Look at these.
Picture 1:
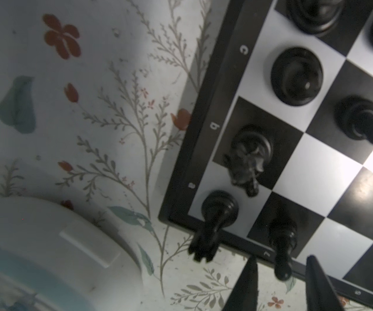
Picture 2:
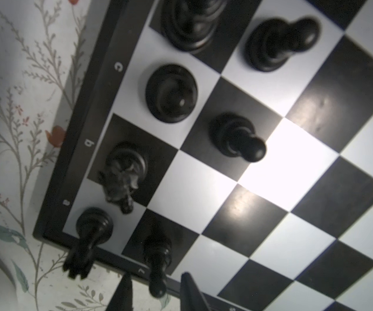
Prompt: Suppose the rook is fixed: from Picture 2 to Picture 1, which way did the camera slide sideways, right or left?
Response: Left.

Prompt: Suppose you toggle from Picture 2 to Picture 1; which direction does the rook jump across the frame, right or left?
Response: Right.

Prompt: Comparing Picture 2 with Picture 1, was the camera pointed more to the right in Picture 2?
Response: Yes.

